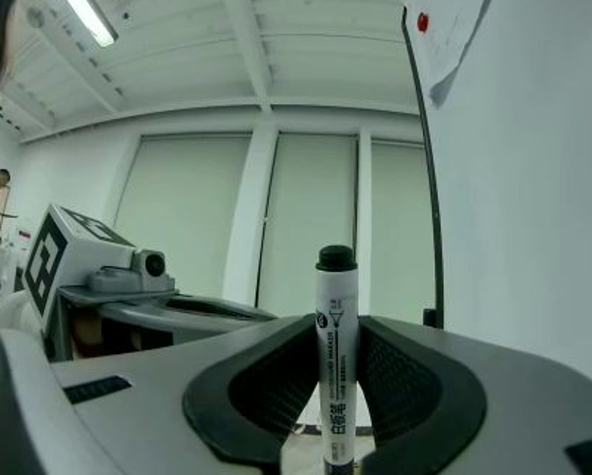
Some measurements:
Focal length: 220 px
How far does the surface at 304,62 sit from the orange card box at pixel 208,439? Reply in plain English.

I don't see an orange card box.

Work out how far the surface at 489,269 is from the camera's viewpoint. Reply in plain English.

I'd say 0.14 m.

What's the distance to the white marker from the camera position? Reply in plain English.

Somewhere near 0.10 m.

